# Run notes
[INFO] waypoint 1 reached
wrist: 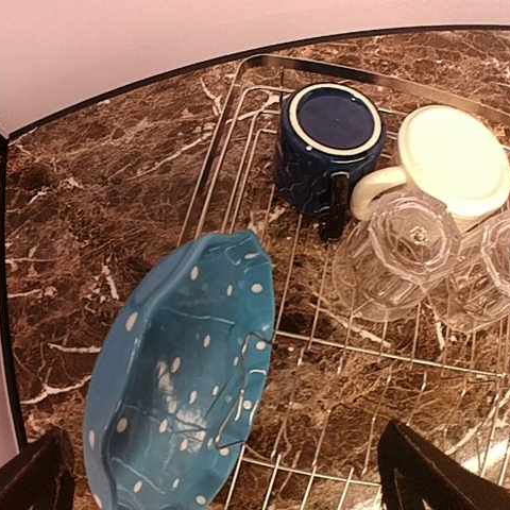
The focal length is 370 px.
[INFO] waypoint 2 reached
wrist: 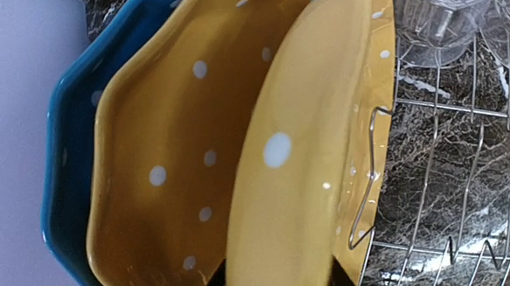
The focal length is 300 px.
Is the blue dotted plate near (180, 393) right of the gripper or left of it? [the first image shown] Left
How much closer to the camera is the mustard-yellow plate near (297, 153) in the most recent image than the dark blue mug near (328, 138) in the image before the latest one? 170 mm
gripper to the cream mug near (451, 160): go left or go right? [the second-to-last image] Right
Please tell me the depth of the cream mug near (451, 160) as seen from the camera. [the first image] 225 mm
